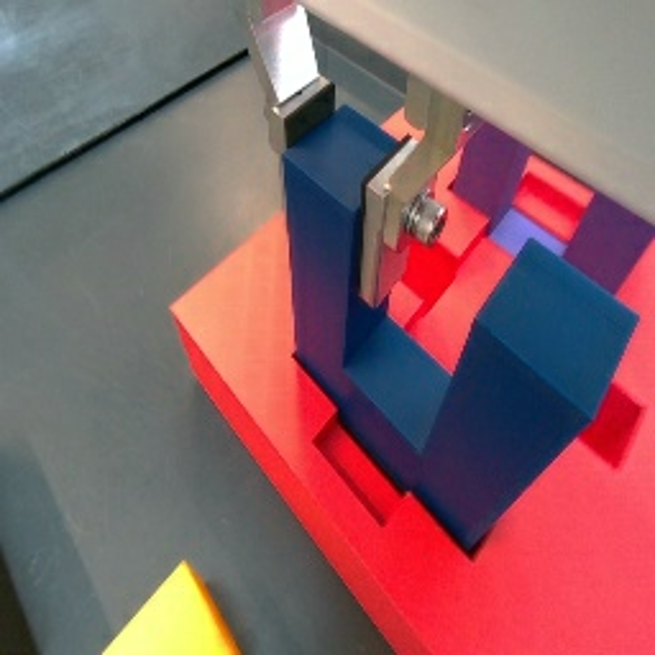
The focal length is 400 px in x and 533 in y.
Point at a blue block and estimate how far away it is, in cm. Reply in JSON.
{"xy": [541, 359], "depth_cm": 9.7}
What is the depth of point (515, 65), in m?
0.062
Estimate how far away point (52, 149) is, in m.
0.341
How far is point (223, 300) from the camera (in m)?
0.213
